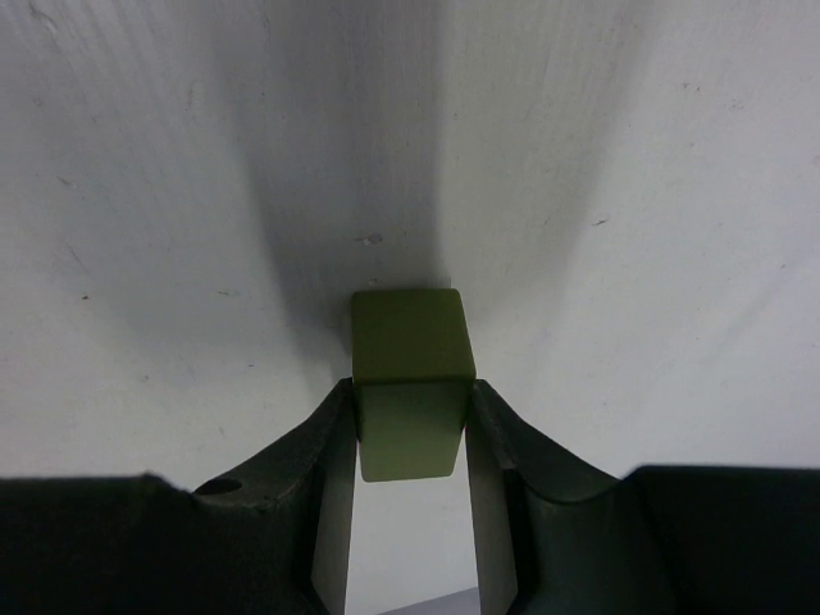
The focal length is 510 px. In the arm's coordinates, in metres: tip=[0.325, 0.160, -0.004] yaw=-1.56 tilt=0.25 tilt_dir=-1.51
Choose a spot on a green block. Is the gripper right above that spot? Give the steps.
Green block: pixel (414, 368)
Spot straight below the gripper: (415, 376)
Offset right in the image ≈ -0.004 m
Offset up in the image ≈ 0.025 m
Image right, in the arm's axes = (cos(yaw), sin(yaw)) = (cos(-1.56), sin(-1.56)) = (0.011, -1.000)
Image up, in the arm's axes = (-sin(yaw), cos(yaw)) = (1.000, 0.011)
Move = offset right × image right + offset up × image up = -0.004 × (0.011, -1.000) + 0.025 × (1.000, 0.011) = (0.025, 0.004) m
New position = tip + move = (0.325, 0.160) + (0.025, 0.004) = (0.350, 0.164) m
Distance to move = √(0.025² + 0.004²) = 0.025 m
Lined up (within 0.02 m)? 0.025 ≥ 0.02, so no
